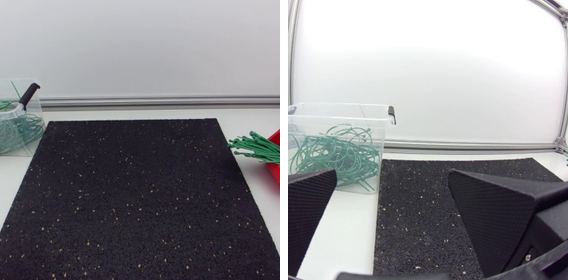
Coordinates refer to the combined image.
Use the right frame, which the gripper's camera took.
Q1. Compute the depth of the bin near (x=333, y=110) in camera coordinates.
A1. It's roughly 0.428 meters from the lens.

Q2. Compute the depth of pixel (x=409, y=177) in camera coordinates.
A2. It's roughly 0.439 meters from the lens.

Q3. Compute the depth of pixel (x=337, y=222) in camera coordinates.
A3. It's roughly 0.260 meters from the lens.

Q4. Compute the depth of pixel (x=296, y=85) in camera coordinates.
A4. It's roughly 0.485 meters from the lens.

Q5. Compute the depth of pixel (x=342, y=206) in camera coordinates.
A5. It's roughly 0.305 meters from the lens.

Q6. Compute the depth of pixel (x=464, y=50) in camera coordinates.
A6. It's roughly 0.581 meters from the lens.

